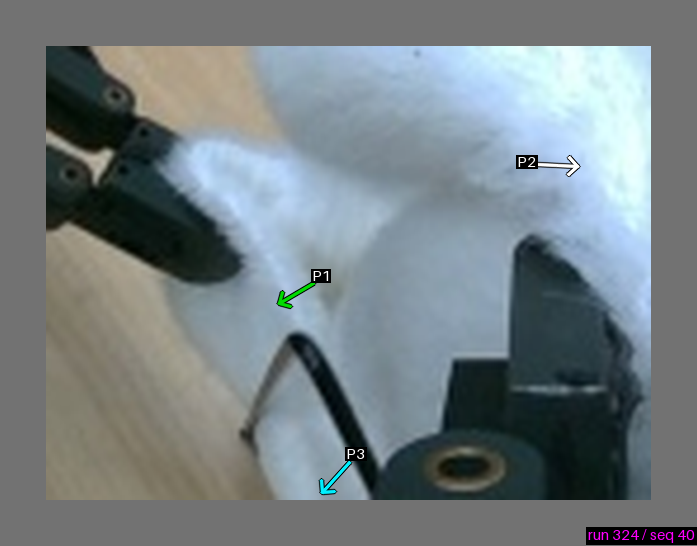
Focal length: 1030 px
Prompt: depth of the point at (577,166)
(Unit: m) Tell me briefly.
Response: I'd estimate 0.107 m.

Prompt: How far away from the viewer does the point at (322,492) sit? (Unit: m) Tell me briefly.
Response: Approximately 0.284 m.

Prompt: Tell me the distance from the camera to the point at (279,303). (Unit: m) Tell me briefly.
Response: Looks like 0.256 m.

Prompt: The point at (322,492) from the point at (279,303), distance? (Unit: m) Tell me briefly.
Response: The distance is about 0.059 m.

